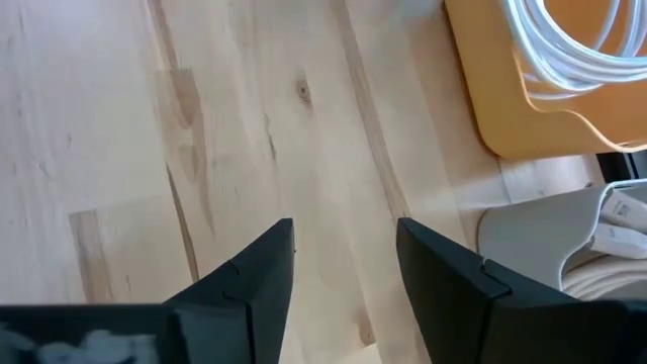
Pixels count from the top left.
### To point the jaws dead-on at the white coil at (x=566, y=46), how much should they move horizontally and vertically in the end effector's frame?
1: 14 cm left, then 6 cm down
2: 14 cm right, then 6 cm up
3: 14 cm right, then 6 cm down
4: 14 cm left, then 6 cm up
2

